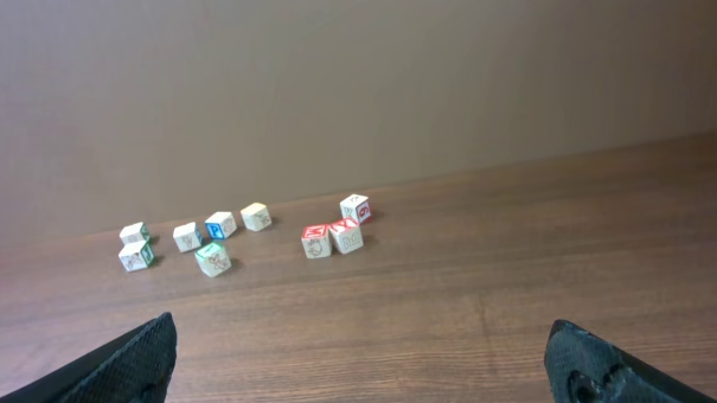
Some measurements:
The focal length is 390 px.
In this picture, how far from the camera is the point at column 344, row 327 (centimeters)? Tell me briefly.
Roughly 35.9 centimetres.
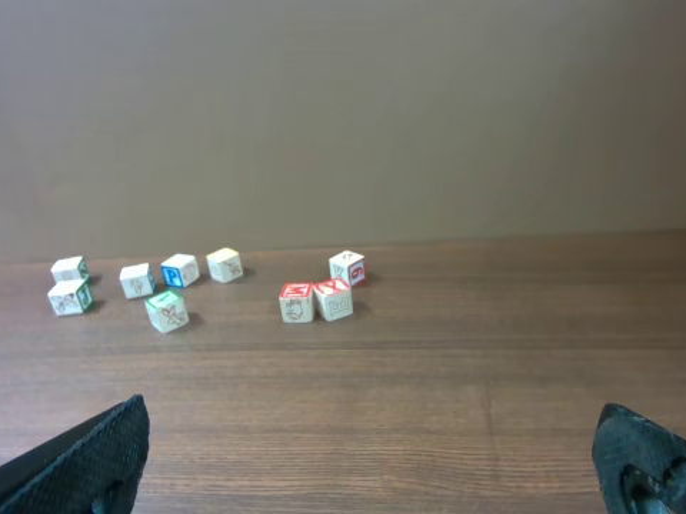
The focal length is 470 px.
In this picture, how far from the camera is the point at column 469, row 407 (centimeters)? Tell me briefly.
Roughly 34.3 centimetres.
